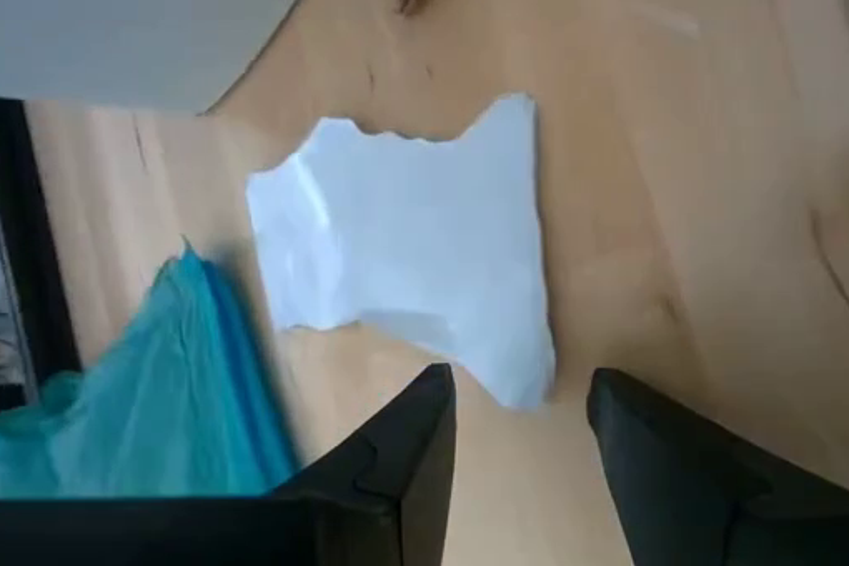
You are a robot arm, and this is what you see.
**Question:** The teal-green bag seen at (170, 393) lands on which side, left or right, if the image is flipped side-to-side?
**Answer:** right

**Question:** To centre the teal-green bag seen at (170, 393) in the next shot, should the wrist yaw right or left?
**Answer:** left

